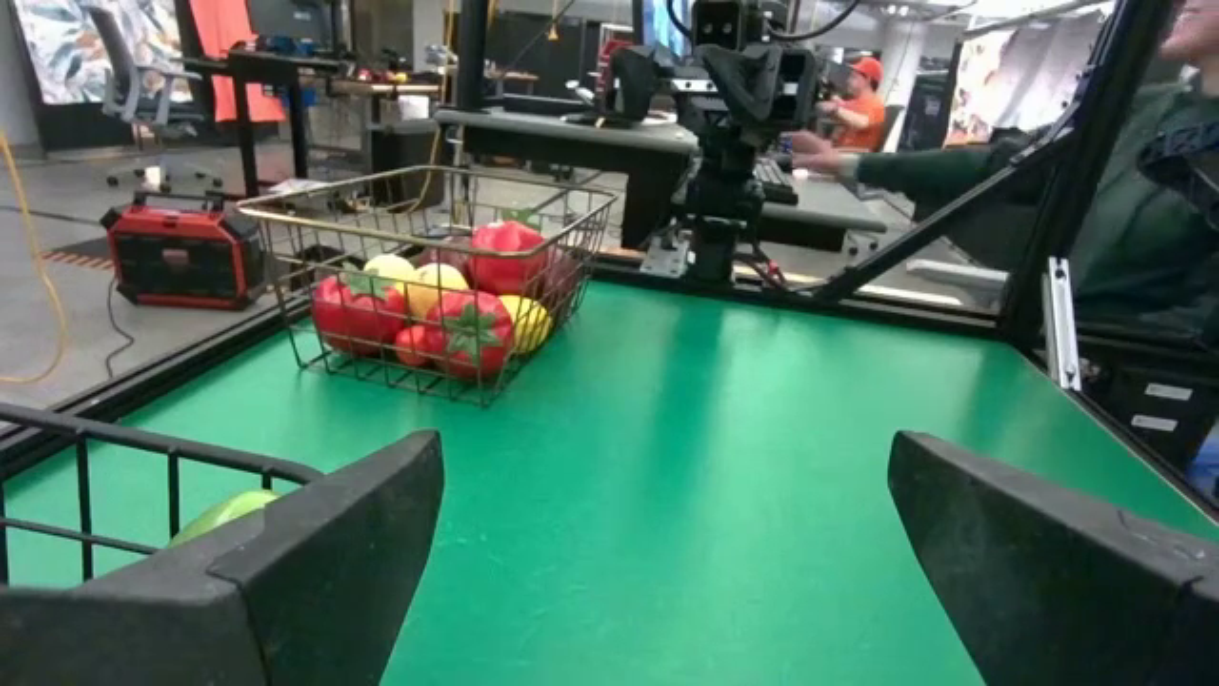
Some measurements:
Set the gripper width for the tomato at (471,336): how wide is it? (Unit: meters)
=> 0.066m
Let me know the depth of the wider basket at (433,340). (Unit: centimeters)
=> 46.4cm
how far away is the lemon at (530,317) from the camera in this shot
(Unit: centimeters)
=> 52.1cm
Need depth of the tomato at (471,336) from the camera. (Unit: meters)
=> 0.457m
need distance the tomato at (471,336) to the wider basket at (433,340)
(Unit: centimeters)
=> 3.2cm
